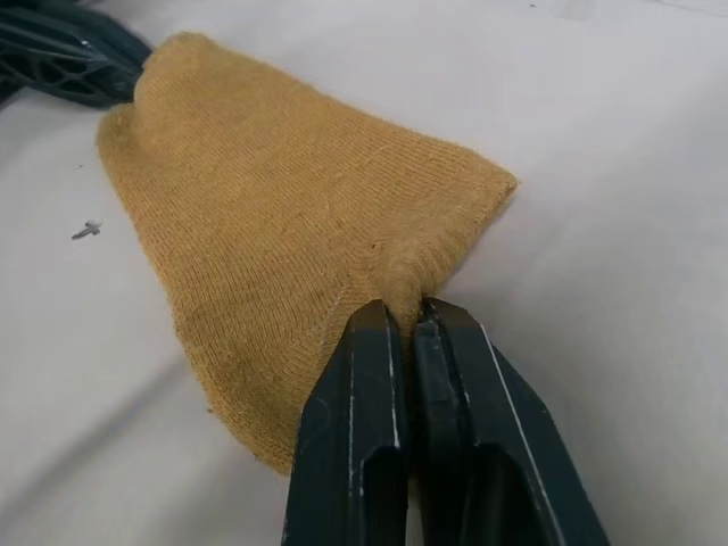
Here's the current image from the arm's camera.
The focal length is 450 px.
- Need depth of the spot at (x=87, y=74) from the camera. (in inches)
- 6.3in
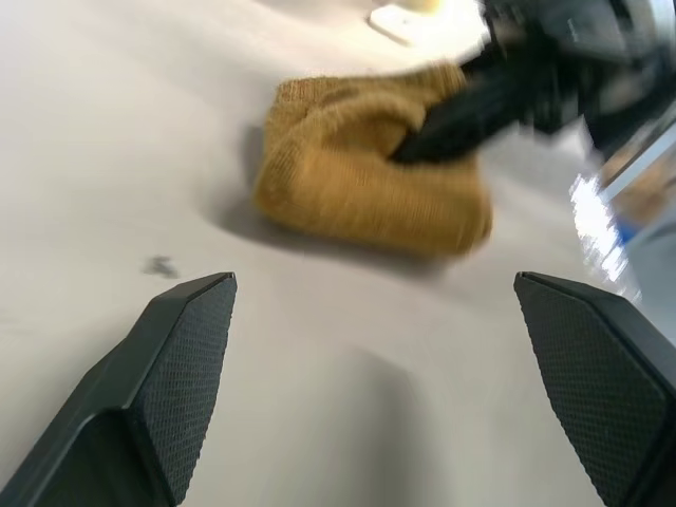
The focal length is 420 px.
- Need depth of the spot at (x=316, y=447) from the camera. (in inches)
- 3.6in
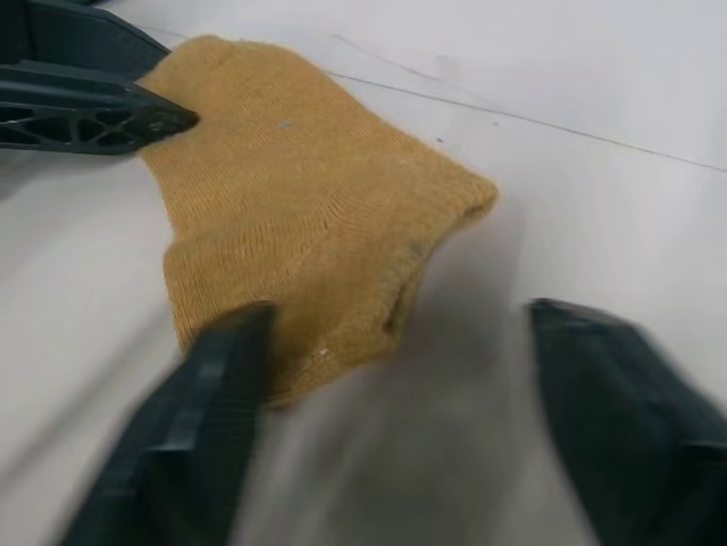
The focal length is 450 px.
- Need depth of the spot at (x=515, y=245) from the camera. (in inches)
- 4.6in
